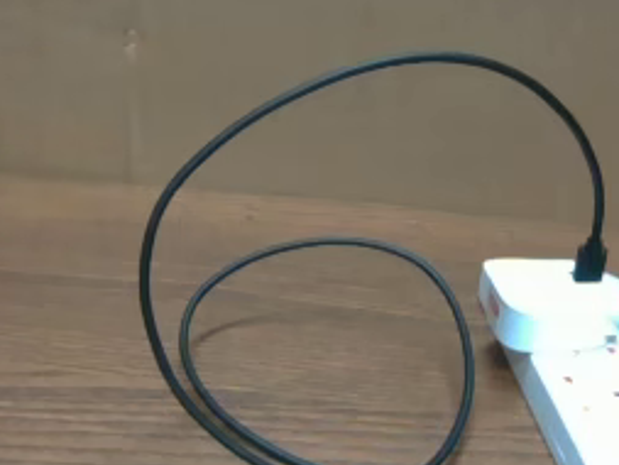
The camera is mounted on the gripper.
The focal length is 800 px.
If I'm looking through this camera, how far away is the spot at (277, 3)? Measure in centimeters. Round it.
57 centimeters

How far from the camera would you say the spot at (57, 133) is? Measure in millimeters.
628 millimeters

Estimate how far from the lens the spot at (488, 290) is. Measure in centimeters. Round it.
44 centimeters

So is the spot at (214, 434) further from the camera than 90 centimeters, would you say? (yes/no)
No

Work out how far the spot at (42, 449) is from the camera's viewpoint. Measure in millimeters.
358 millimeters

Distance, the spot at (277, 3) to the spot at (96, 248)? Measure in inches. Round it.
9 inches

